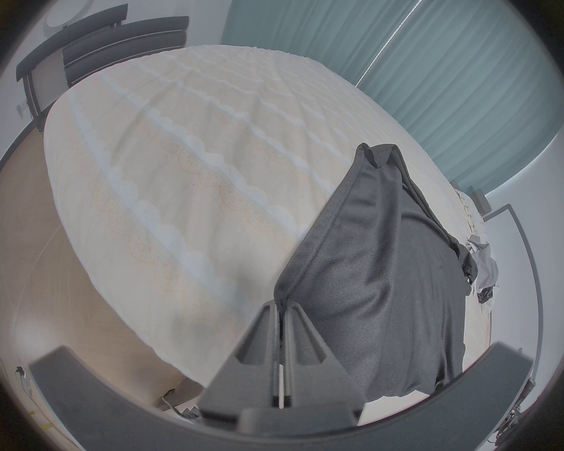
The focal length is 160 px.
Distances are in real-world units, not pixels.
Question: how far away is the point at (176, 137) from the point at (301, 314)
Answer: roughly 17.9 cm

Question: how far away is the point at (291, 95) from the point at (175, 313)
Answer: roughly 36.6 cm

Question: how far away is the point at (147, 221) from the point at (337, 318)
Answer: roughly 16.1 cm

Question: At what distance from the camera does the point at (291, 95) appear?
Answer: roughly 25.1 cm

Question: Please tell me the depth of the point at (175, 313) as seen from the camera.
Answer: roughly 8.1 cm

